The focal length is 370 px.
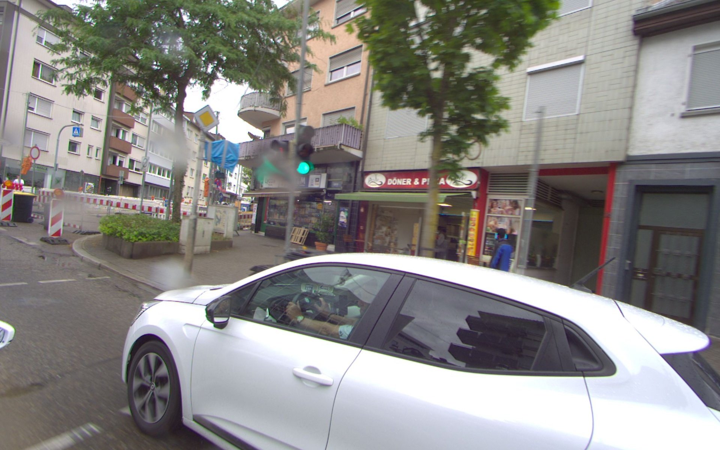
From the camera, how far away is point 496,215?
12.2m

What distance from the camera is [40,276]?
257 inches

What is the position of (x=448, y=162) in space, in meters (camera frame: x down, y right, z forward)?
(-0.95, 1.17, 5.02)

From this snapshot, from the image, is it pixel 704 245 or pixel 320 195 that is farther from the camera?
pixel 320 195

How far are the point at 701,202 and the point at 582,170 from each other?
8.76 feet

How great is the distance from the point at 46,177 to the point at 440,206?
42979mm

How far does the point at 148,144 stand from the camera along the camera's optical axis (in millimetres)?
47275

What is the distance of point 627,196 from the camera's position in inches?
358

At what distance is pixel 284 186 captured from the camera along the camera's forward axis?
20.3 metres

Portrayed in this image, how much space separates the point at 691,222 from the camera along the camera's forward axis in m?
8.47

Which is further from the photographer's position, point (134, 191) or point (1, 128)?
point (134, 191)

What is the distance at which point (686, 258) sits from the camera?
27.7 ft

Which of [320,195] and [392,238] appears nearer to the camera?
[392,238]

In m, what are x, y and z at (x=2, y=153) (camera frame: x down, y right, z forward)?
(-6.51, -29.73, 30.60)

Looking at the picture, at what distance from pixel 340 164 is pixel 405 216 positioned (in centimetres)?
390

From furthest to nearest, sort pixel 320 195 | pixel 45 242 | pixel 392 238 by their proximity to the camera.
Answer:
1. pixel 320 195
2. pixel 392 238
3. pixel 45 242

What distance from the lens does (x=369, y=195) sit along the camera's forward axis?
43.6ft

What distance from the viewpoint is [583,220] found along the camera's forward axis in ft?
46.4

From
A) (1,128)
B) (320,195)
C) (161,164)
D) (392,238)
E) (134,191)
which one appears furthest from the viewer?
(161,164)

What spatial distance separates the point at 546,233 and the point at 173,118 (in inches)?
621

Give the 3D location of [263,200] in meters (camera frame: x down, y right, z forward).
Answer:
(-2.07, -6.03, 22.70)

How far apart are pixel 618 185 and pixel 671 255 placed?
1.93 m

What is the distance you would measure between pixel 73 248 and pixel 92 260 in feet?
7.59
